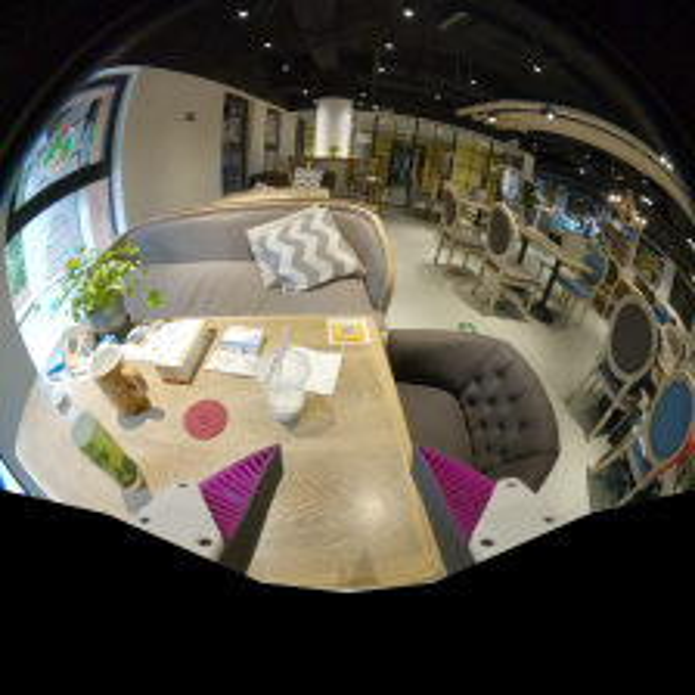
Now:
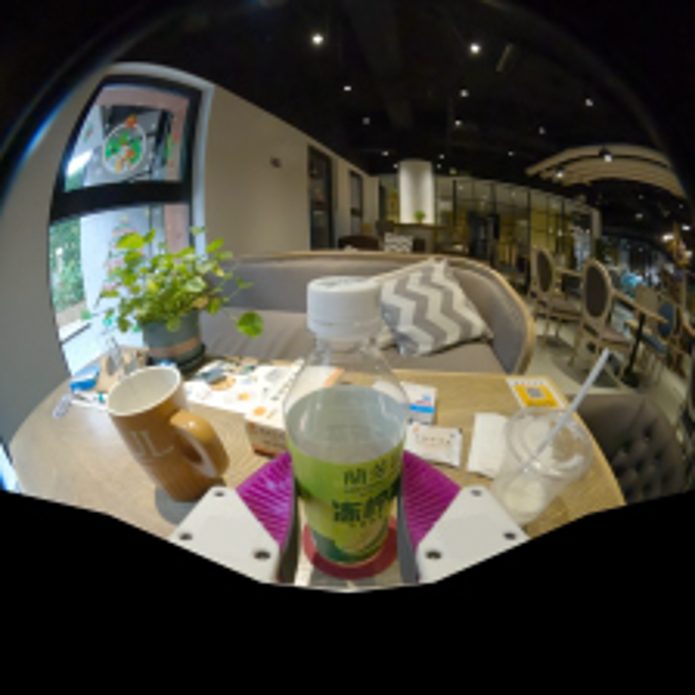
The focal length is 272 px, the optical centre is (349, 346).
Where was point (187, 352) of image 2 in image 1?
[119, 324]
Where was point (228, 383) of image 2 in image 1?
[146, 341]
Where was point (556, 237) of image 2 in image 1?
[483, 172]
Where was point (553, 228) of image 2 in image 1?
[481, 164]
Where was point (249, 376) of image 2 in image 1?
[158, 334]
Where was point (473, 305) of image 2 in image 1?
[348, 246]
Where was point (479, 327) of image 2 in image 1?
[352, 265]
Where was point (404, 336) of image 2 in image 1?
[285, 277]
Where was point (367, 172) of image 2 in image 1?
[286, 108]
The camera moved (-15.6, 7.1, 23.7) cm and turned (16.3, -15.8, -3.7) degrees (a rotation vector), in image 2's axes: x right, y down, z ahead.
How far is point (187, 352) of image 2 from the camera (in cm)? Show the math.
Match in image 1: (119, 324)
Lens distortion: too large to triangulate
Depth by eye ≈ 46.9 cm
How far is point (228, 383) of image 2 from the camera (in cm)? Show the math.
Match in image 1: (146, 341)
Lens distortion: too large to triangulate
Depth by eye ≈ 44.4 cm
